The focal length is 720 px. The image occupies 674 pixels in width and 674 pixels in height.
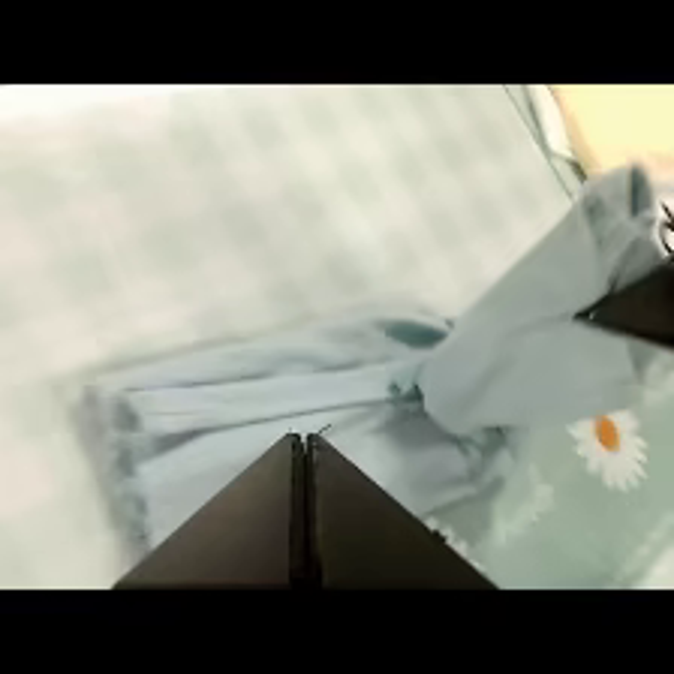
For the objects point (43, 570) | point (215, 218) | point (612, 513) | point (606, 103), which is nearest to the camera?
point (43, 570)

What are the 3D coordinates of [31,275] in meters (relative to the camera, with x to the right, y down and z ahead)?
(-0.204, -0.053, 0.522)

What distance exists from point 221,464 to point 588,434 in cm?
42.6

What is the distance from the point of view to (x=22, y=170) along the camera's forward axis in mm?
541

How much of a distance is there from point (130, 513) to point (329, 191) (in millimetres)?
356

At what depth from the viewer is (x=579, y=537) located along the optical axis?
718 mm

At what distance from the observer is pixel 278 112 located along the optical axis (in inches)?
27.22

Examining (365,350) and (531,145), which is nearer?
(365,350)

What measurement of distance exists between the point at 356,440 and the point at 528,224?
37.3 centimetres

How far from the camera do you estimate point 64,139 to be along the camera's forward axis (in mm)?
567

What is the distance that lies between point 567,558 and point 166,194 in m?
0.505

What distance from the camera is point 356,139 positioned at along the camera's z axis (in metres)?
0.735

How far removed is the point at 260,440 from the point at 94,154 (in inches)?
10.38

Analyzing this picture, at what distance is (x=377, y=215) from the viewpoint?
2.352ft

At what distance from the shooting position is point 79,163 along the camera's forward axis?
0.568m

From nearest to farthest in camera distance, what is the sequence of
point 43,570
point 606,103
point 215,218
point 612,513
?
point 43,570 → point 215,218 → point 612,513 → point 606,103

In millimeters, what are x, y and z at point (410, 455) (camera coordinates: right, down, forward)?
(87, 96, 647)

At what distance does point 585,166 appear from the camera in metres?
0.932

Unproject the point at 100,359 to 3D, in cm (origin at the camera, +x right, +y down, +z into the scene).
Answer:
(-15.6, 0.8, 53.0)

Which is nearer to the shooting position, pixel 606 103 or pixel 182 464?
pixel 182 464

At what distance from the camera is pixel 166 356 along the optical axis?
21.93 inches

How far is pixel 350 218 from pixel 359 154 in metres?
0.078

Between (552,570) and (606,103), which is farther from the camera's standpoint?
(606,103)
